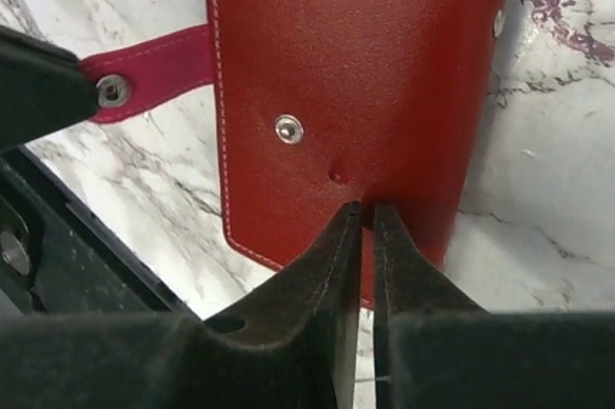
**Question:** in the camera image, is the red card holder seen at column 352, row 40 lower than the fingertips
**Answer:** No.

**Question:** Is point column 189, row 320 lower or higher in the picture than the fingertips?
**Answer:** Lower.

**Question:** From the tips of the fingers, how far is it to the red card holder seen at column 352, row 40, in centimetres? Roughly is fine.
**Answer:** About 5 centimetres.

